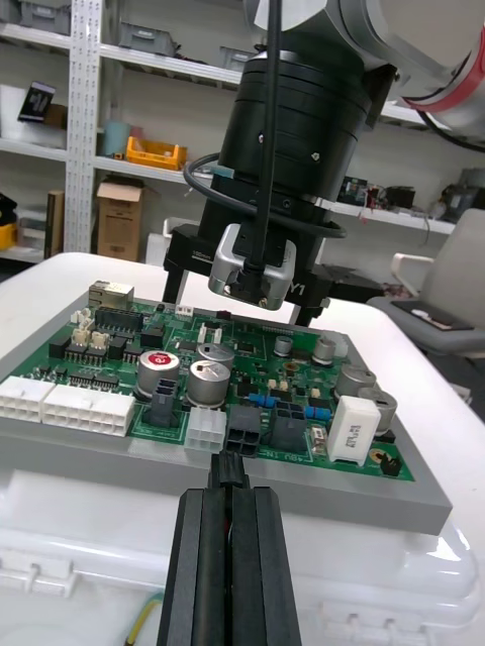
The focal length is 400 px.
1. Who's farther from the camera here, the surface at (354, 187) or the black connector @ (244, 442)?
Comparing the surface at (354, 187) with the black connector @ (244, 442), the object at greater depth is the surface at (354, 187).
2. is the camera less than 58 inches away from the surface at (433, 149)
Nope
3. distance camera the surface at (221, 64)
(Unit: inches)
From the lens, the surface at (221, 64) is about 82.2 inches away.
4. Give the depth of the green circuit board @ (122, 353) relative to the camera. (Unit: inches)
Measured from the camera, the green circuit board @ (122, 353) is 8.2 inches away.
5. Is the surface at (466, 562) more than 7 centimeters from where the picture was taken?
Yep
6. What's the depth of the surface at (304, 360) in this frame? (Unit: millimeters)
The camera sees the surface at (304, 360) at a depth of 232 millimeters.
